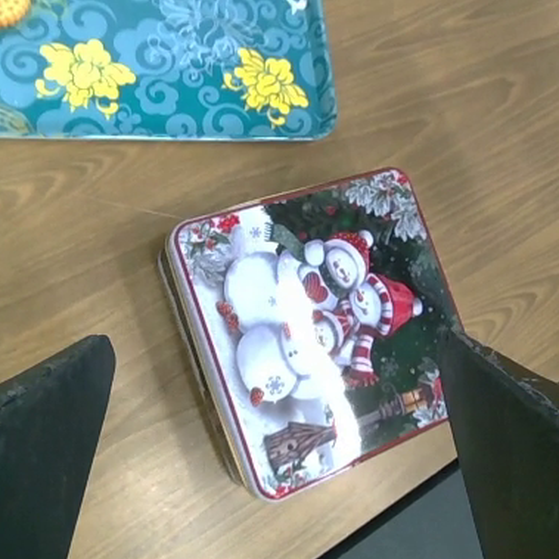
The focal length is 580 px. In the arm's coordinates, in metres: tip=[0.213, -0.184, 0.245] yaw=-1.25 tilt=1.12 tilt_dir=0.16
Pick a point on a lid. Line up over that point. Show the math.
Lid: at (313, 289)
Where the gripper would land: (159, 382)
Gap right in the image ≈ 0.083 m
Gap up in the image ≈ 0.054 m
Image right, in the arm's axes = (cos(yaw), sin(yaw)) = (cos(-1.25), sin(-1.25)) = (0.315, -0.949)
Image up, in the arm's axes = (-sin(yaw), cos(yaw)) = (0.949, 0.315)
Move = gap right × image right + gap up × image up = 0.083 × (0.315, -0.949) + 0.054 × (0.949, 0.315) = (0.077, -0.062) m
Goal = tip + move = (0.213, -0.184) + (0.077, -0.062) = (0.290, -0.246) m
Distance to move = √(0.077² + (-0.062)²) = 0.099 m
Lined up already (within 0.02 m)? 0.099 ≥ 0.02, so no
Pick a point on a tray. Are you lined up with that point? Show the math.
Tray: at (202, 15)
Where the gripper would land: (159, 382)
Gap right in the image ≈ 0.019 m
Gap up in the image ≈ 0.266 m
Image right, in the arm's axes = (cos(yaw), sin(yaw)) = (cos(-1.25), sin(-1.25)) = (0.315, -0.949)
Image up, in the arm's axes = (-sin(yaw), cos(yaw)) = (0.949, 0.315)
Move = gap right × image right + gap up × image up = 0.019 × (0.315, -0.949) + 0.266 × (0.949, 0.315) = (0.258, 0.066) m
Goal = tip + move = (0.213, -0.184) + (0.258, 0.066) = (0.471, -0.118) m
Distance to move = √(0.258² + 0.066²) = 0.266 m
Lined up (within 0.02 m)? 0.266 ≥ 0.02, so no
